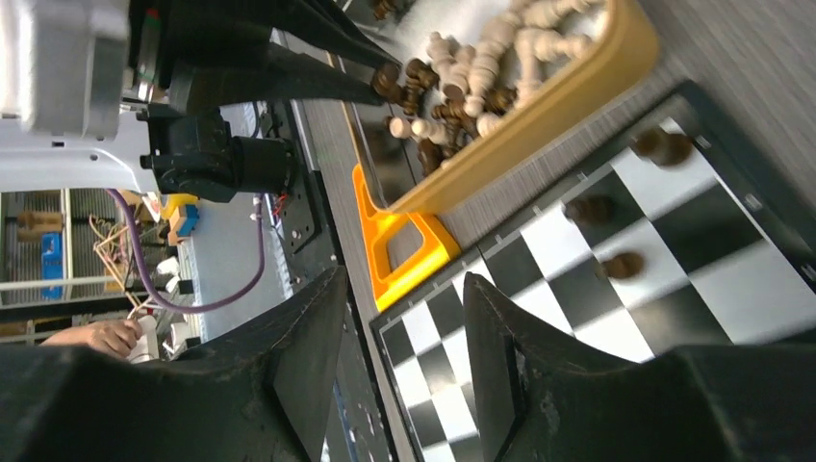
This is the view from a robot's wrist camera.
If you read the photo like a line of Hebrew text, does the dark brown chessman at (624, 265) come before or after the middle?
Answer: before
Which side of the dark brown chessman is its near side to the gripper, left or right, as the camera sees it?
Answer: left
